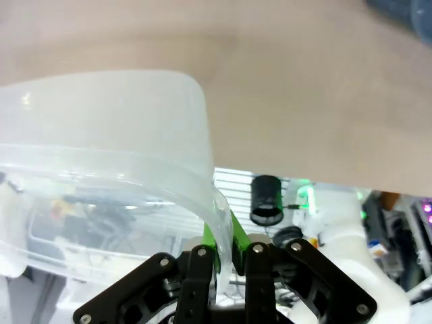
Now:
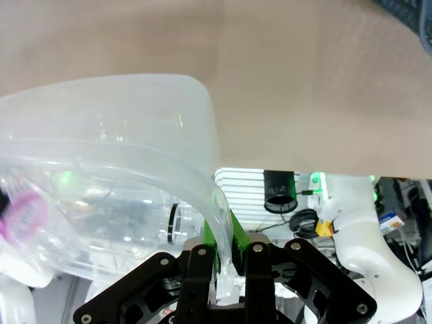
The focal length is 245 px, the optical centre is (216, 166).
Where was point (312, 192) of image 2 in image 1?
[298, 206]
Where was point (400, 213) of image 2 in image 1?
[383, 242]
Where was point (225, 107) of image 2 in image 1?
[222, 101]
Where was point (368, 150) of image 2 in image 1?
[359, 159]
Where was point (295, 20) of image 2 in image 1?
[297, 20]
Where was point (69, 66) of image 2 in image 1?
[74, 44]
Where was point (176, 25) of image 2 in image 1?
[185, 14]
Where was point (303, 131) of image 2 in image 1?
[296, 133]
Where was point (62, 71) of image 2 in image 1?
[67, 49]
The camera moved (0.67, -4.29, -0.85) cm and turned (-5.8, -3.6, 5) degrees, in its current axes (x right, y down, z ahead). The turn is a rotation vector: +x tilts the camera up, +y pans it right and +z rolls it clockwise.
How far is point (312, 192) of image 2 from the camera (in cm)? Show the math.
Match in image 1: (298, 206)
Lens distortion: too large to triangulate
Depth by eye ≈ 58.9 cm
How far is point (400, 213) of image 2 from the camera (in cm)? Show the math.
Match in image 1: (383, 242)
Lens distortion: too large to triangulate
Depth by eye ≈ 128.0 cm
